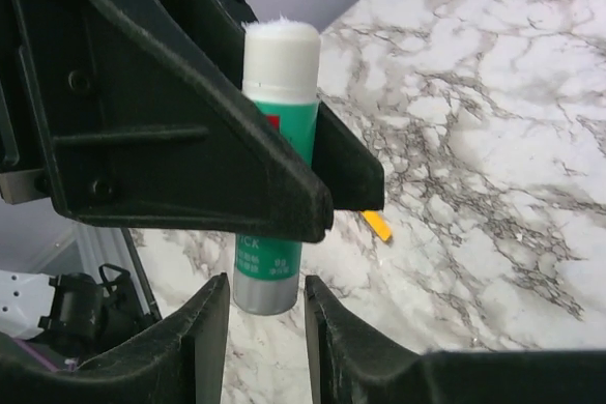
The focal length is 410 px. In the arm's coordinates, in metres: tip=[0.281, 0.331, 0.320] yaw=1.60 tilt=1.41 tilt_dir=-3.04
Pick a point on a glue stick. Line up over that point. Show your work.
Glue stick: pixel (282, 49)
Where the gripper would land: (265, 284)
Gap right in the image ≈ 0.041 m
Gap up in the image ≈ 0.018 m
Image right, in the arm's axes = (cos(yaw), sin(yaw)) = (cos(1.60), sin(1.60)) = (-0.029, 1.000)
Image up, in the arm's axes = (-sin(yaw), cos(yaw)) = (-1.000, -0.029)
Move = gap right × image right + gap up × image up = 0.041 × (-0.029, 1.000) + 0.018 × (-1.000, -0.029) = (-0.019, 0.040) m
New position = tip + move = (0.281, 0.331) + (-0.019, 0.040) = (0.262, 0.371) m
Distance to move = √((-0.019)² + 0.040²) = 0.044 m
Already lined up (within 0.02 m)? 0.044 ≥ 0.02, so no
